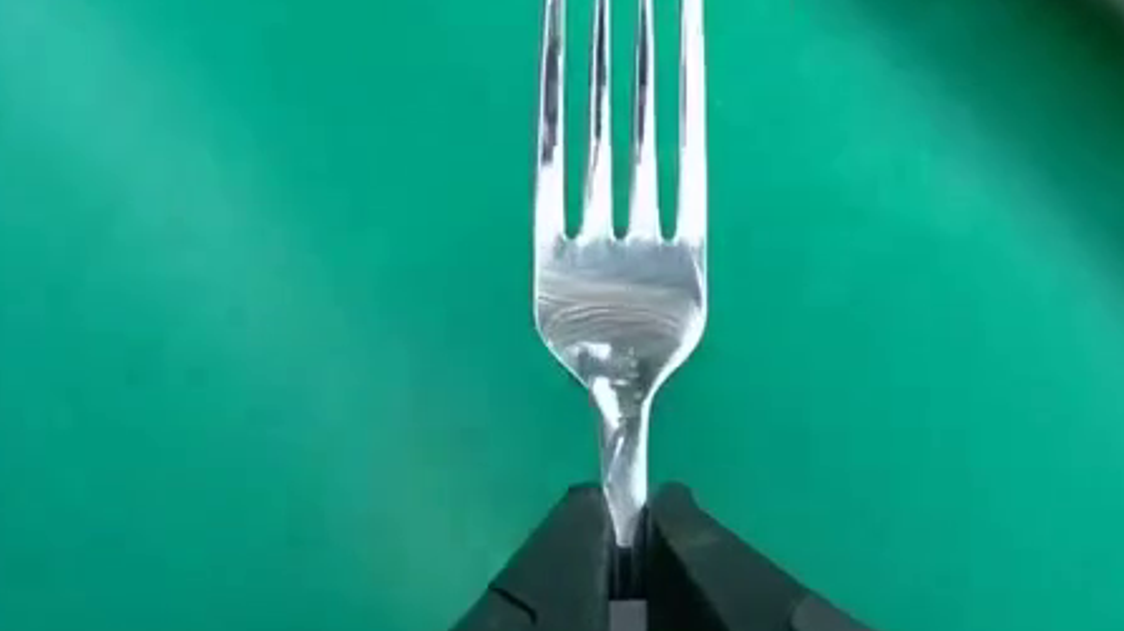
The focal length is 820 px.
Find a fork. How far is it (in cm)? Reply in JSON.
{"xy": [622, 282], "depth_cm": 11.4}
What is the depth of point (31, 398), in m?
0.167
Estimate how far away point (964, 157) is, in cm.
16.4
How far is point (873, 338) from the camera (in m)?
0.156
